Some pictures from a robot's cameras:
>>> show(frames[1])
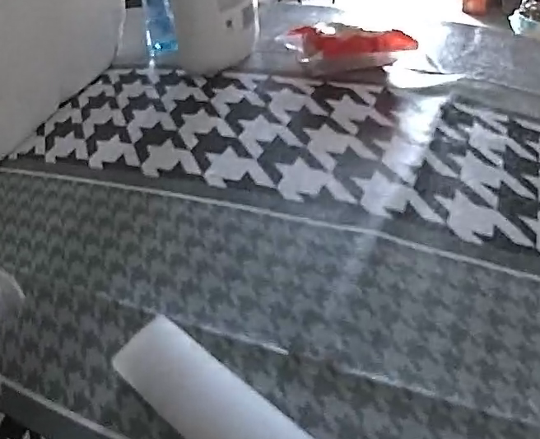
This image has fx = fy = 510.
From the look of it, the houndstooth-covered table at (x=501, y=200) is 19.5 cm from the camera.
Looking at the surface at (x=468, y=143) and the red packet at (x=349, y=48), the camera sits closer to the surface at (x=468, y=143).
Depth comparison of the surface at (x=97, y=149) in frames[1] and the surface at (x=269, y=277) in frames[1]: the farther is the surface at (x=97, y=149) in frames[1].
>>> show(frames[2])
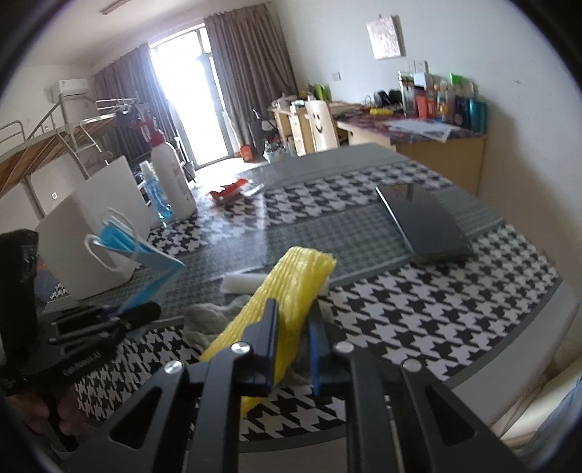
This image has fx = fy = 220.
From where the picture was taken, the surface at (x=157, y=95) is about 246.3 cm away.
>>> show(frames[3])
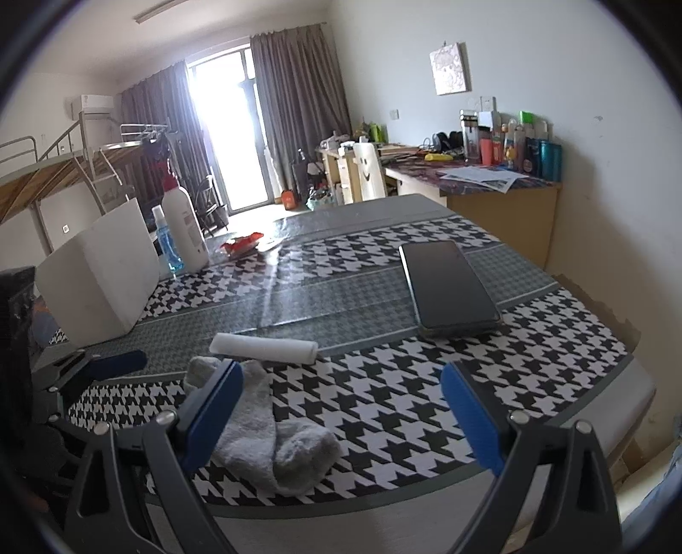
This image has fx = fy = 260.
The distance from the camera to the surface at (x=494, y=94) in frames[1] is 27.3 cm.
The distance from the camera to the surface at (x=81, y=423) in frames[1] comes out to 13.4 cm.
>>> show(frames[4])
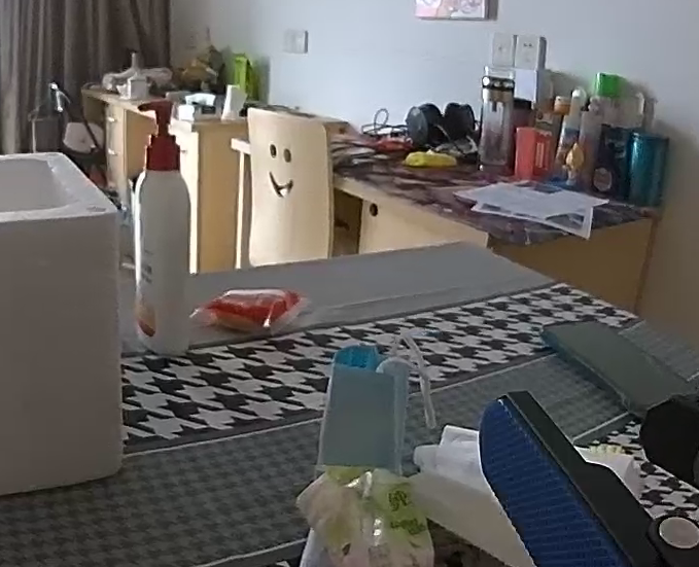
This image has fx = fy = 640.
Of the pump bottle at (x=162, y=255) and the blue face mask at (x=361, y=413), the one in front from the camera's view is the blue face mask.
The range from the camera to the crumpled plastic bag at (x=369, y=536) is 27.7 cm.
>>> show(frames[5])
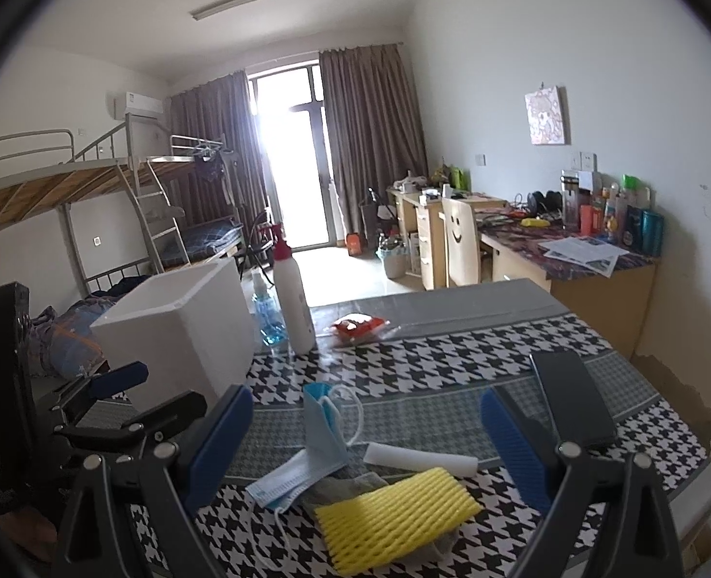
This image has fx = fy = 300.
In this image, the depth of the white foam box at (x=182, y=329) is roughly 26.7 cm.
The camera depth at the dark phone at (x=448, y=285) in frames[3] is 23.9 cm.
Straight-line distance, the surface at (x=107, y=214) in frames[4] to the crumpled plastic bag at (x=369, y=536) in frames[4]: 19.5 cm.
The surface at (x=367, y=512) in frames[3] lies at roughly 10.5 cm from the camera.
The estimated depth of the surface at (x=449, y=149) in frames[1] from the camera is 22.6 cm.
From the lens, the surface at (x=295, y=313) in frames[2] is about 11.6 cm away.
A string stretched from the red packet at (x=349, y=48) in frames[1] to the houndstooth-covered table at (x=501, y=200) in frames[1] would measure 13.4 cm.
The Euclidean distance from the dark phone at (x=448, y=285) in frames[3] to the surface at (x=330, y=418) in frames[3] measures 16.2 cm.
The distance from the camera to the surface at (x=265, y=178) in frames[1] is 21.8 cm.
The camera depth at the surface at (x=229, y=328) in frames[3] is 25.8 cm.
